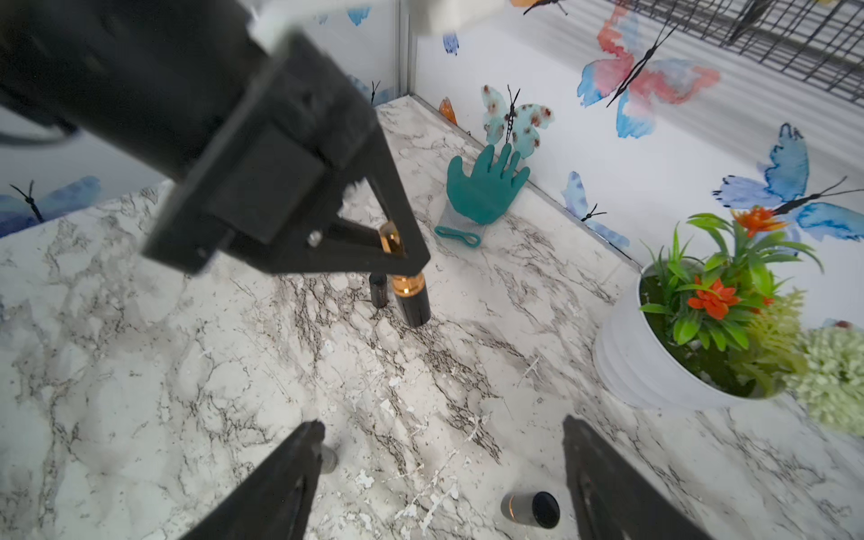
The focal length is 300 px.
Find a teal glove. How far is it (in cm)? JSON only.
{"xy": [481, 195], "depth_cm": 46.4}
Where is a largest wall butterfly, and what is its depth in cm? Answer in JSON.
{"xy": [670, 79], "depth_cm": 35.0}
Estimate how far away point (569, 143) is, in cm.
47.4
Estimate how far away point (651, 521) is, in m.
0.060
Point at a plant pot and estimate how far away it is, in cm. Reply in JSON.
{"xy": [640, 372], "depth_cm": 27.2}
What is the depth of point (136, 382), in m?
0.289
